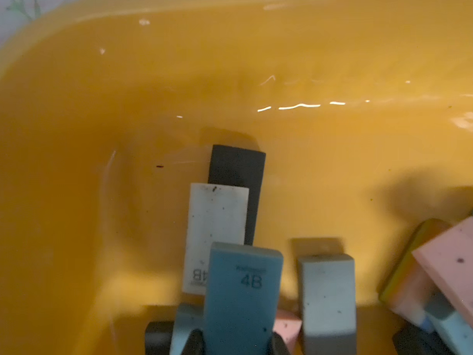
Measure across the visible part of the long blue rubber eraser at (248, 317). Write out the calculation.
True size ≈ 2.2 cm
Edge pixels: (204, 312), (273, 321)
Apparent size = √((273 - 204)² + (321 - 312)²) = 70 px
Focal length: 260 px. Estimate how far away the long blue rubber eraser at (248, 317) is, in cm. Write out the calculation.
Depth = focal length · true size / apparent size = 260 · 2.2 / 70 = 8.2 cm
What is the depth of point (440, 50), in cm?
9.7
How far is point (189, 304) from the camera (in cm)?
12.2
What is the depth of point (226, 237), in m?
0.107
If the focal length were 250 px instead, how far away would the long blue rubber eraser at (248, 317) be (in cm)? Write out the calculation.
Depth = focal length · true size / apparent size = 250 · 2.2 / 70 = 7.9 cm
